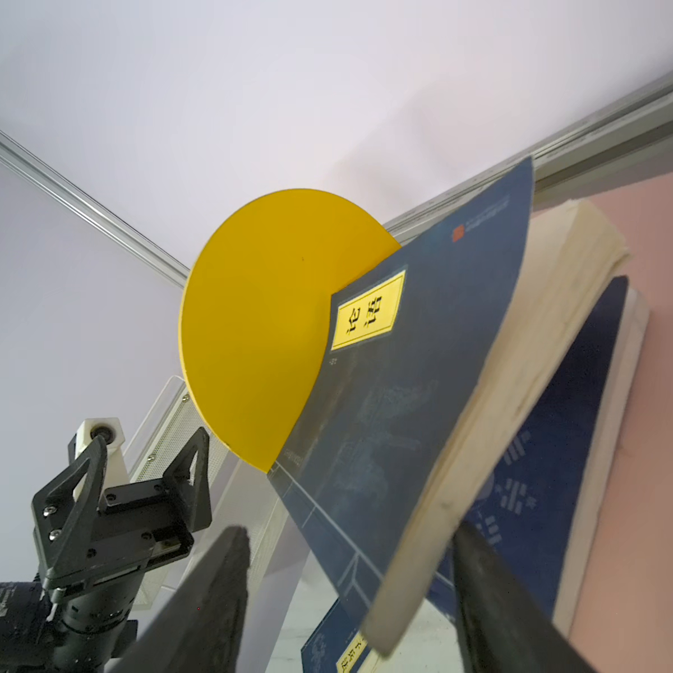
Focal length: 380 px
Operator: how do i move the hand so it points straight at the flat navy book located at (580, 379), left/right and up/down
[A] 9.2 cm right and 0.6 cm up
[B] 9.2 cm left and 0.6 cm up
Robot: [A] 9.2 cm right and 0.6 cm up
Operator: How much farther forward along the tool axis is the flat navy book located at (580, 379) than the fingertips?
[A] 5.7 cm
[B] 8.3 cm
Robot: [A] 5.7 cm
